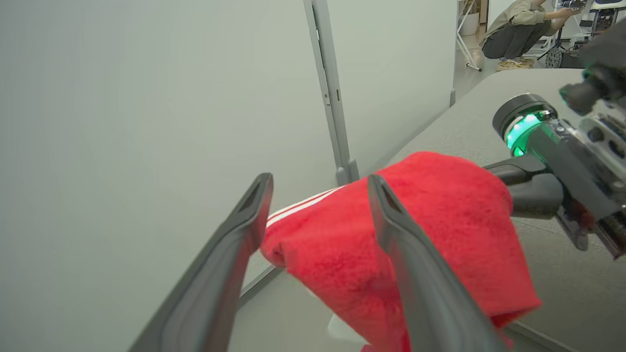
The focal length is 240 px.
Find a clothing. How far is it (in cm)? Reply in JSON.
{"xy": [514, 39], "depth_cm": 212.4}
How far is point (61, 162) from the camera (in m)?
0.368
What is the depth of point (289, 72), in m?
0.631
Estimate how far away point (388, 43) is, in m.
0.877
